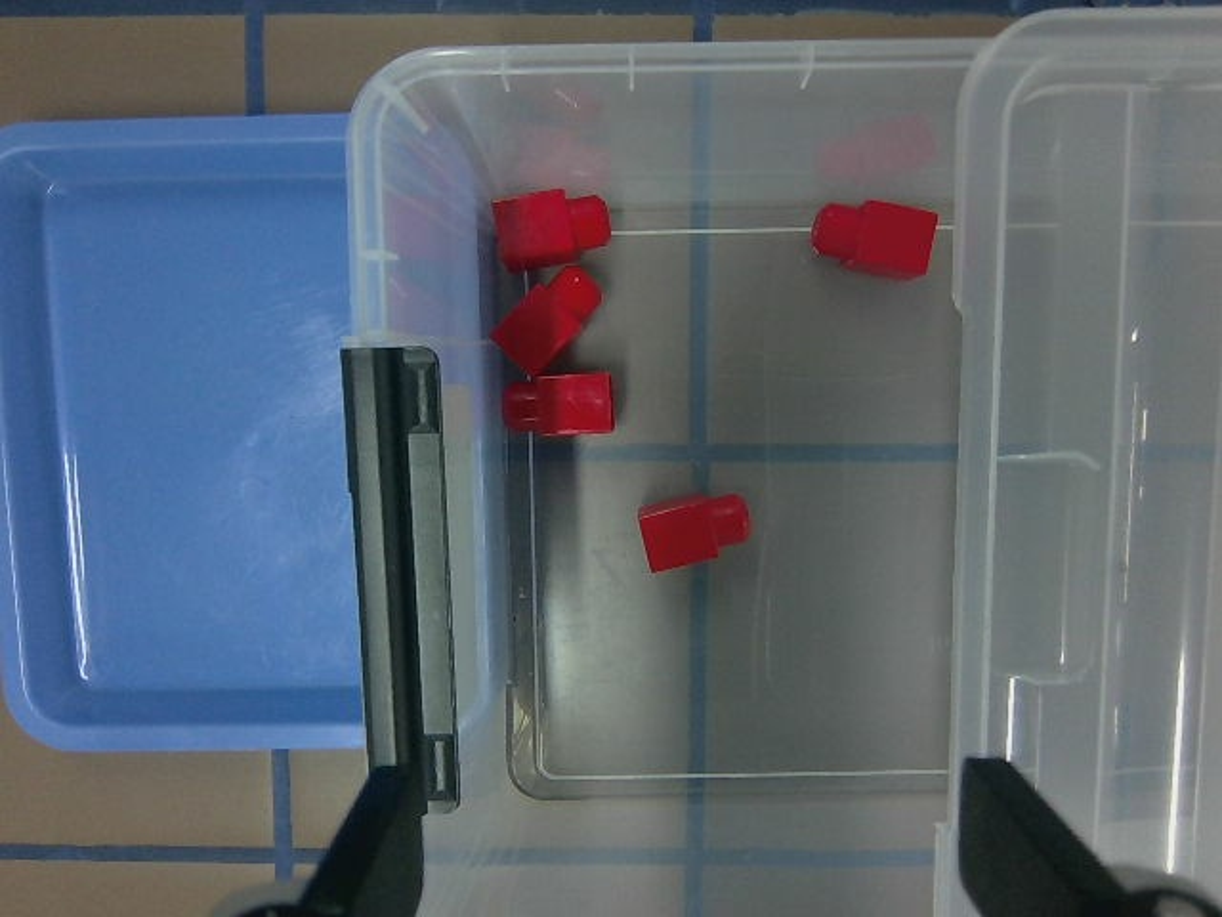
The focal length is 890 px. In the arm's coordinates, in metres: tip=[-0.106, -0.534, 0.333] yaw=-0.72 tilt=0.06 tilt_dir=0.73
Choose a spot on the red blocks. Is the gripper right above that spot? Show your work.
Red blocks: pixel (692, 530)
Going straight down, the gripper lands at: (641, 541)
Gap right in the image: about 0.026 m
Gap up in the image: about 0.005 m
Image right, in the arm's axes = (cos(yaw), sin(yaw)) = (cos(-0.72), sin(-0.72)) = (0.752, -0.659)
Image up, in the arm's axes = (-sin(yaw), cos(yaw)) = (0.659, 0.752)
Move = gap right * image right + gap up * image up = 0.026 * (0.752, -0.659) + 0.005 * (0.659, 0.752) = (0.023, -0.013) m
New position = tip + move = (-0.106, -0.534) + (0.023, -0.013) = (-0.083, -0.547) m
Distance to move = sqrt(0.023^2 + (-0.013)^2) = 0.026 m
Lined up (within 0.02 m)? 0.026 >= 0.02, so no
